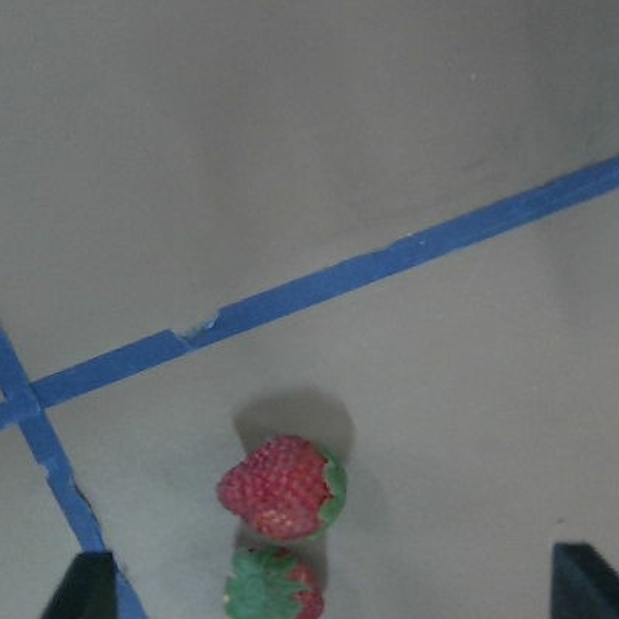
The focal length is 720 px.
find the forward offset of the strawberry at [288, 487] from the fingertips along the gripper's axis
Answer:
Approx. 49mm
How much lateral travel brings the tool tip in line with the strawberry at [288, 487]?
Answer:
Left 9mm
